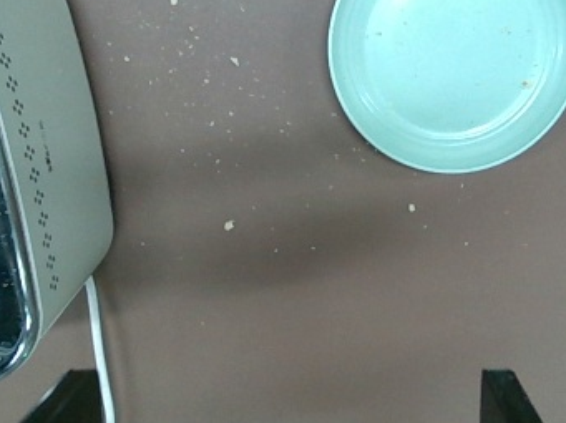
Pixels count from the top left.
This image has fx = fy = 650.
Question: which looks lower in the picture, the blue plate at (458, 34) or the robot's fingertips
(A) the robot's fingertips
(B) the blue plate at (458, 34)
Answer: A

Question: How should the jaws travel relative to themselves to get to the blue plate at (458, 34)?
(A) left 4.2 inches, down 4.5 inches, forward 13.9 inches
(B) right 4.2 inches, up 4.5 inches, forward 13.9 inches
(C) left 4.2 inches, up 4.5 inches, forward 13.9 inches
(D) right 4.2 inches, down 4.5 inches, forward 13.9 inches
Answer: B

